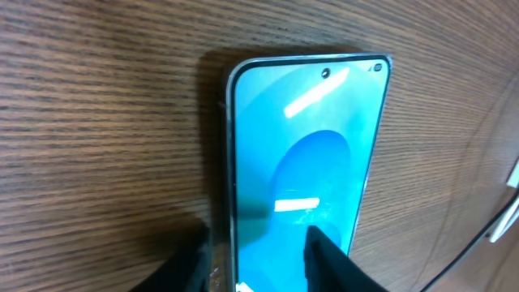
1. how far left right up down to get on the phone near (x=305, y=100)
Give it in cm. A rough figure will do. Say it as you would aloud.
two centimetres right, five centimetres up
2. What's the z-distance of the phone from the camera (cm)? A rough figure will do. Say it as you would aloud.
eight centimetres
